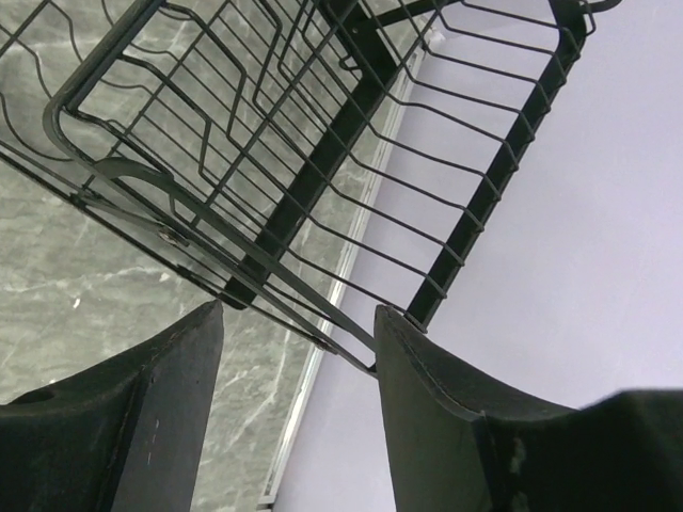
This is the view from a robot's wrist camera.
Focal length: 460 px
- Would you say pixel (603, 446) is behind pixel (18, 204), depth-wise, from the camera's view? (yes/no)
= No.
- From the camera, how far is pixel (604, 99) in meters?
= 0.437
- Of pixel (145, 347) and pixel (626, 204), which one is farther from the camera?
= pixel (626, 204)
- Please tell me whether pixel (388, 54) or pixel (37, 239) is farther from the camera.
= pixel (388, 54)
